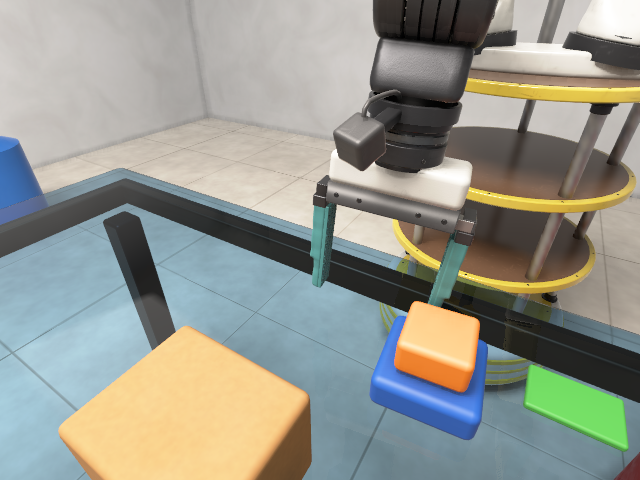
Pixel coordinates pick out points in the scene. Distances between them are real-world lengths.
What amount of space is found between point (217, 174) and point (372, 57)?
1.471m

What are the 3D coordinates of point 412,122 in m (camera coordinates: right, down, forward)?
(0.064, -0.081, 0.246)

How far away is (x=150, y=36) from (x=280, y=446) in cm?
379.4

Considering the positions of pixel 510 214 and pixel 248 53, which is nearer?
pixel 510 214

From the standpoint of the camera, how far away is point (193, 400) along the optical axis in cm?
22.3

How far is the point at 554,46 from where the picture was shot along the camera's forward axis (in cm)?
77.5

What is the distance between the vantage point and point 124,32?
2.943 meters

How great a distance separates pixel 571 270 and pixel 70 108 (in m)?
3.366

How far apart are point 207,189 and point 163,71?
172.1 cm

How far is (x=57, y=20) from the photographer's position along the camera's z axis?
2.540 meters

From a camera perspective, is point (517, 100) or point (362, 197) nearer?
point (362, 197)

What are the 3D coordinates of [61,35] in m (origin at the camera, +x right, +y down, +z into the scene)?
(-1.877, -1.485, 2.585)

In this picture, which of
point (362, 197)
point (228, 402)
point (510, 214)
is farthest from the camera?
point (510, 214)

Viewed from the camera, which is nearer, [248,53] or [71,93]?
[71,93]

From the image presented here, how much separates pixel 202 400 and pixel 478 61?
0.863 meters

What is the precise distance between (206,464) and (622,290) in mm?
1908

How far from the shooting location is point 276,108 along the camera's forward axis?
3397 millimetres

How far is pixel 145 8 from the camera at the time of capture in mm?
3031

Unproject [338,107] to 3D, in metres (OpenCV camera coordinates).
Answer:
(0.159, -1.137, 3.054)

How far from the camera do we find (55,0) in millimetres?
2498

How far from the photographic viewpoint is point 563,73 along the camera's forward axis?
0.718 m

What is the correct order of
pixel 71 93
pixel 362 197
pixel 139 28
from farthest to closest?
pixel 139 28 → pixel 71 93 → pixel 362 197

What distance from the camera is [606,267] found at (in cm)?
166.3
